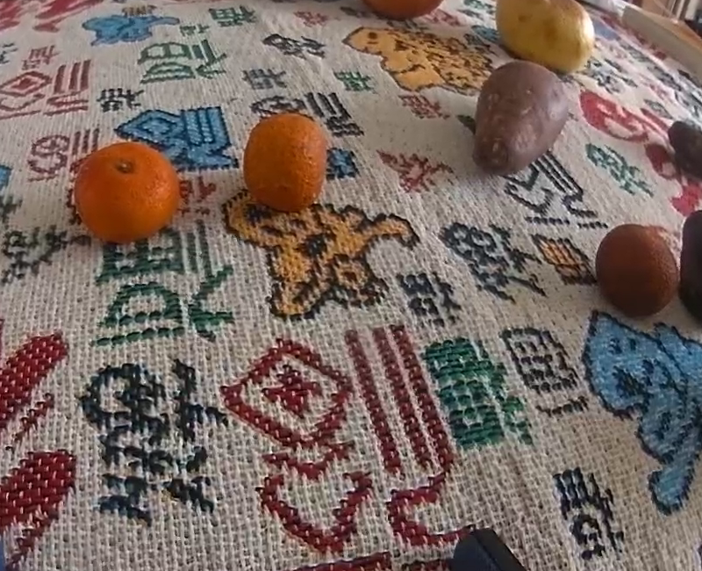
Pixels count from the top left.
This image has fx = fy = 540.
Input: What's the camera's distance to the surface at (26,361)?
Output: about 124 mm
Input: Tell me the distance from the viewpoint to the surface at (496,262).
Output: about 183 mm
Input: Give me the depth of the surface at (592,277).
Output: about 190 mm
Input: For this image, is the camera closer to the surface at (483,325) or not, when compared with the surface at (546,171)?
Output: yes
Input: Camera-wise, the surface at (155,545) or the surface at (529,483), which is closer?
Output: the surface at (155,545)
Input: Work out how far the surface at (483,325) is from the surface at (26,361).
Output: about 130 mm
